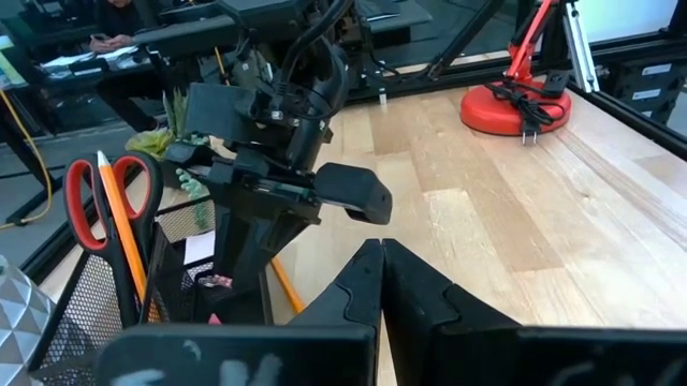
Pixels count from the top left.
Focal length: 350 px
Q: Taking pixel (641, 290) as the closer one, how much farther is pixel (508, 207) (centimetres)?
A: 9.7 centimeters
Q: Say whether pixel (483, 229) is located less than 20 centimeters from the camera that shot this. Write 1 for yes and 0 for no.
A: 0
Q: Is it pixel (543, 198) or pixel (9, 283) that's closer to the camera?
A: Pixel (9, 283)
Q: Using depth, how far is pixel (452, 125) from pixel (483, 229) (centimetres)?
A: 23.0 centimeters
Q: Can you tell if pixel (378, 44) is closer to the camera than pixel (452, 125)? Write 1 for yes and 0 for no.
A: 0
Q: Tell me the distance between pixel (378, 44) and pixel (9, 283). In centimetres, please.
A: 90.5 centimeters
